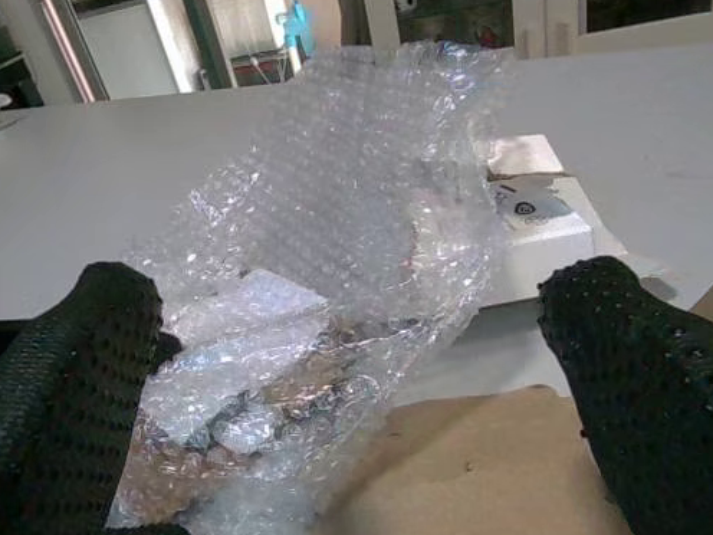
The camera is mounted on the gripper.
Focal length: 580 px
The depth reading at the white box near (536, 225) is 21.1 centimeters.
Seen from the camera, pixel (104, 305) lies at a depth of 7.7 centimeters.
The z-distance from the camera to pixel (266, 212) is 25.3 centimeters.
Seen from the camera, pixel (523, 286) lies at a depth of 20.9 centimeters.
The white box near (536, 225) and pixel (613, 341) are 13.5 centimeters apart.
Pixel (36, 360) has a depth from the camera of 6.5 centimeters.
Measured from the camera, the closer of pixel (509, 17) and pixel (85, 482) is pixel (85, 482).
